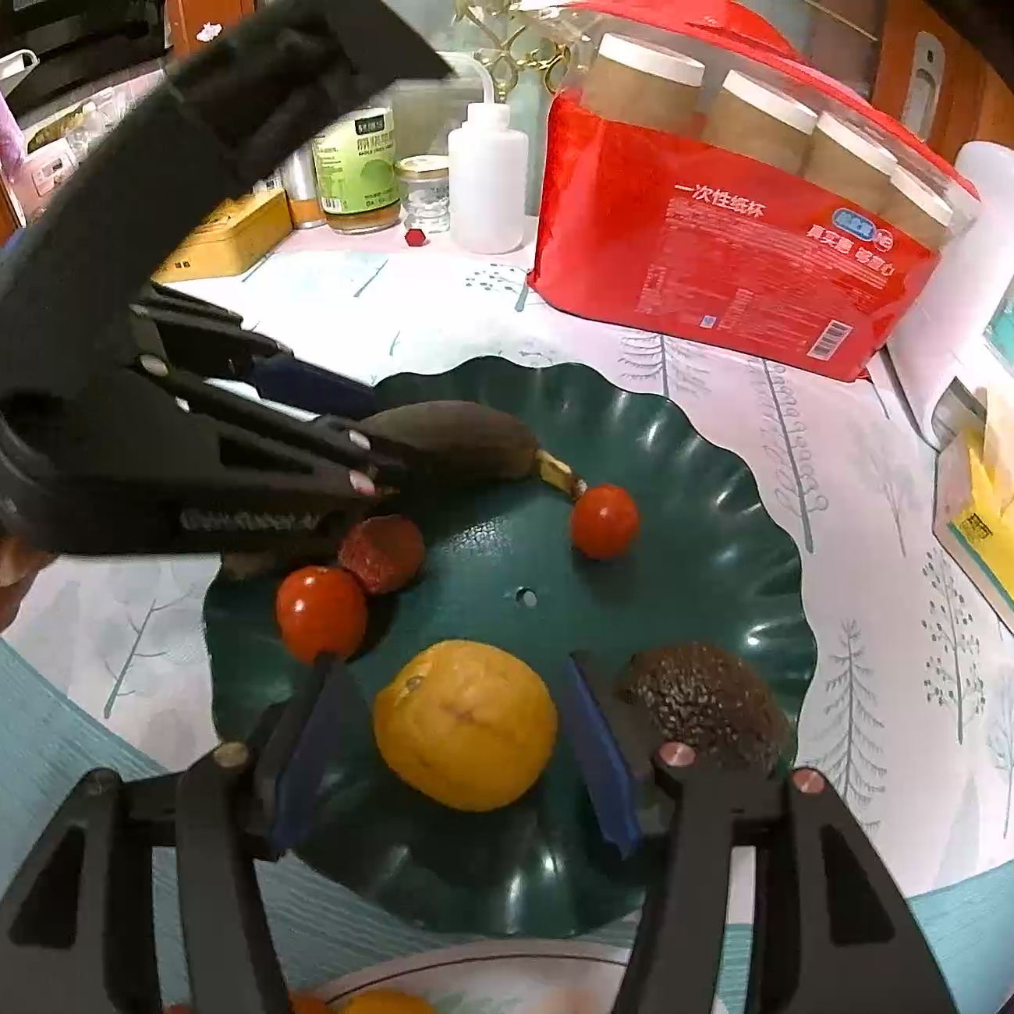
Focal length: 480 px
The red cherry tomato at pixel x=604, y=515 and the large yellow-orange citrus fruit at pixel x=465, y=723: which one is nearer to the camera? large yellow-orange citrus fruit
For the red cherry tomato at pixel x=604, y=515, is its width over 1.6 centimetres? Write 1 for yes and 0 for no. 1
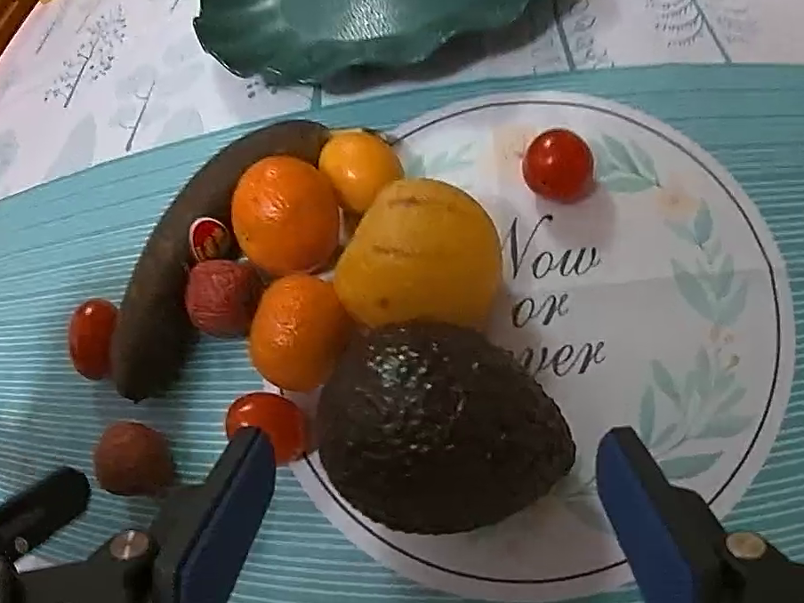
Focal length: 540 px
The tangerine at pixel x=282, y=205 and the dark bumpy avocado at pixel x=435, y=434: which one is nearer to the camera? dark bumpy avocado
For the dark bumpy avocado at pixel x=435, y=434, is its width over 3 centimetres? Write 1 for yes and 0 for no. 1
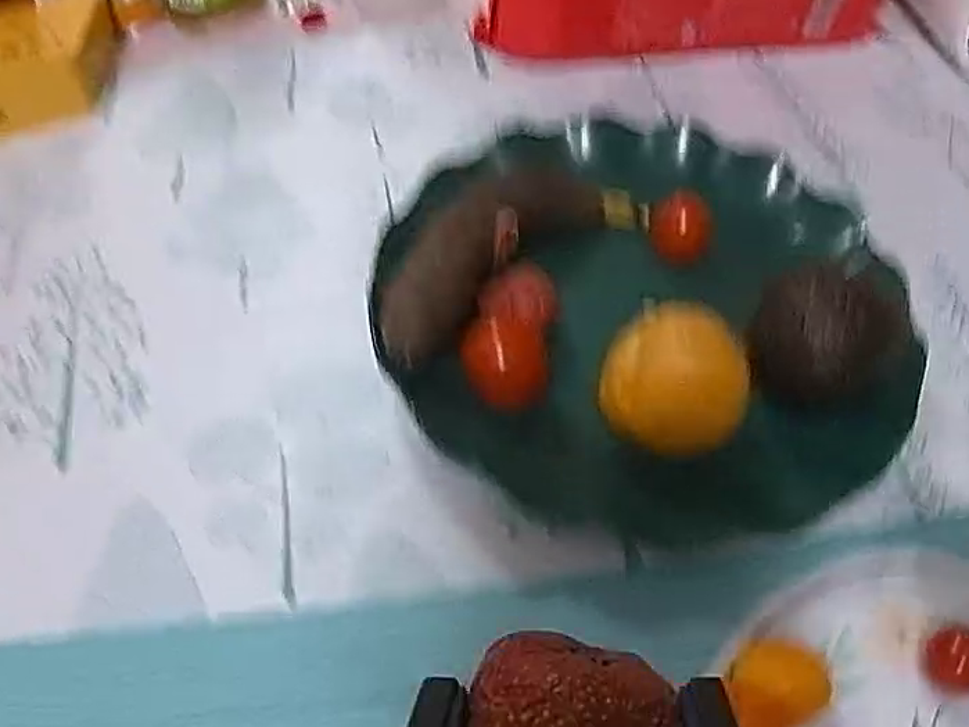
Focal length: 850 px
For the small red tomato at pixel x=505, y=355, is its width over 2 centimetres? Write 1 for yes and 0 for no. 1
